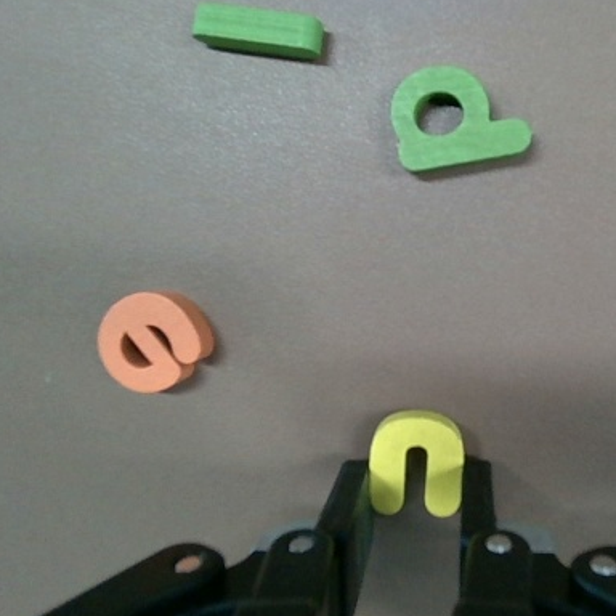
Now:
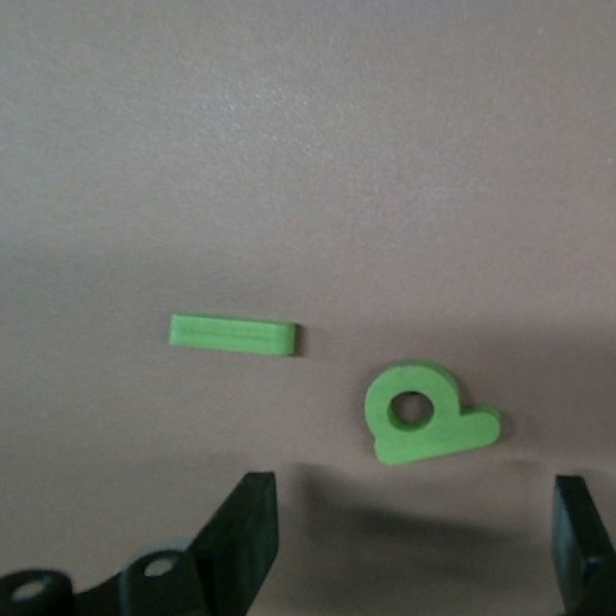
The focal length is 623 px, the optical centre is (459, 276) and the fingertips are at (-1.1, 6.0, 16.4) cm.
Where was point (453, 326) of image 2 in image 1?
[487, 37]
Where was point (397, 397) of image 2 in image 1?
[425, 97]
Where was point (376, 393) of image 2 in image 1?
[403, 93]
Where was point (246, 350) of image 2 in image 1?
[271, 43]
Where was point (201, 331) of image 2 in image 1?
[226, 19]
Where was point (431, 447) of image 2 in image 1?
[459, 153]
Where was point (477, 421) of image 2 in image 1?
[507, 126]
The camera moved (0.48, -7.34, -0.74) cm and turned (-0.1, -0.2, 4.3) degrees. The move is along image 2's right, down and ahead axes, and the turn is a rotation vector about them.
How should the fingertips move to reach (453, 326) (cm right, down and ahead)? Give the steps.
In image 1: (487, 37)
Lens distortion: small
Without the rotation = (487, 37) rotated by (0.1, 0.2, -4.3) degrees = (471, 34)
Disparity in y = 34 - 326 = -292 px
Pixels from centre = 34 - 276 = -242 px
Depth = (focal length × move down - pixels from centre × move ahead) / disparity = (623 × (-7.34) - (-242) × (-0.74)) / (-292) = (-4572.82 - 179.08) / (-292) = -4751.9 / (-292) = 16.3 cm
Right of the camera = (x - centre x) × depth / focal length = (453 - 459) × 16.3 / 623 = -0.2 cm
Down from the camera = (y - centre y) × depth / focal length = (326 - 276) × 16.3 / 623 = 1.3 cm
From the fingertips = (right, down, depth) - fingertips = (-0.2, 1.3, 16.3) - (-1.1, 6.0, 16.4) = (0.9, -4.7, -0.1) cm
Between the fingers? no
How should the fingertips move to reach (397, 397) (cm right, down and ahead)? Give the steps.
In image 1: (425, 97)
Lens distortion: small
Without the rotation = (425, 97) rotated by (0.1, 0.2, -4.3) degrees = (414, 99)
Disparity in y = 99 - 397 = -298 px
Pixels from centre = 99 - 276 = -177 px
Depth = (focal length × move down - pixels from centre × move ahead) / disparity = (623 × (-7.34) - (-177) × (-0.74)) / (-298) = (-4572.82 - 130.98) / (-298) = -4703.8 / (-298) = 15.8 cm
Right of the camera = (x - centre x) × depth / focal length = (397 - 459) × 15.8 / 623 = -1.6 cm
Down from the camera = (y - centre y) × depth / focal length = (397 - 276) × 15.8 / 623 = 3.1 cm
From the fingertips = (right, down, depth) - fingertips = (-1.6, 3.1, 15.8) - (-1.1, 6.0, 16.4) = (-0.5, -2.9, -0.6) cm
Between the fingers? no
